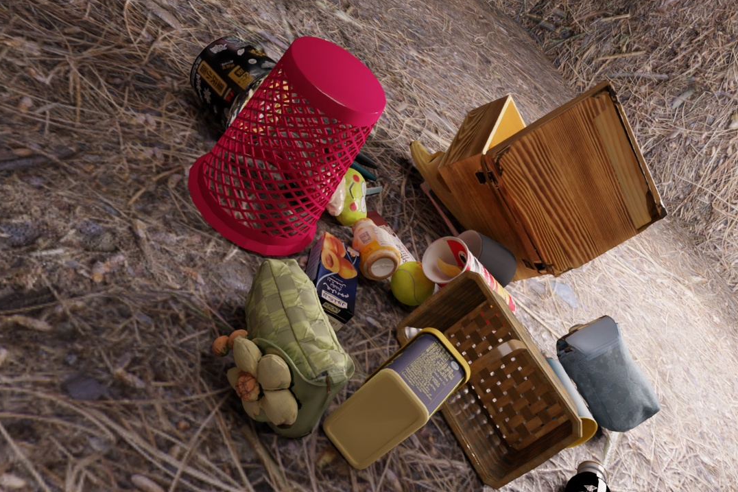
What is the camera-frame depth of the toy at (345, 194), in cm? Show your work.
Opposite edges: (364, 177), (338, 222)
Actual span across the line of sight ≈ 7.9 cm
Apparent span = sqrt((364 - 338)^2 + (222 - 177)^2) = 52 px
Focal length ≈ 630 px
Distance from the camera = focal length * actual span / apparent span = 630 * 7.9 / 52 = 95.7 cm
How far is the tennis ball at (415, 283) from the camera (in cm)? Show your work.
Opposite edges: (399, 266), (423, 302)
Actual span across the line of sight ≈ 6.3 cm
Apparent span = sqrt((423 - 399)^2 + (302 - 266)^2) = 43 px
Distance from the camera = focal length * actual span / apparent span = 630 * 6.3 / 43 = 92.3 cm
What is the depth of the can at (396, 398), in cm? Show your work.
Opposite edges: (339, 452), (455, 348)
Actual span across the line of sight ≈ 16.8 cm
Apparent span = sqrt((455 - 339)^2 + (452 - 348)^2) = 156 px
Distance from the camera = focal length * actual span / apparent span = 630 * 16.8 / 156 = 67.8 cm
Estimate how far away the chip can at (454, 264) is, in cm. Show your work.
Opposite edges: (447, 236), (513, 312)
Actual span across the line of sight ≈ 15.1 cm
Apparent span = sqrt((513 - 447)^2 + (312 - 236)^2) = 101 px
Distance from the camera = focal length * actual span / apparent span = 630 * 15.1 / 101 = 94.2 cm
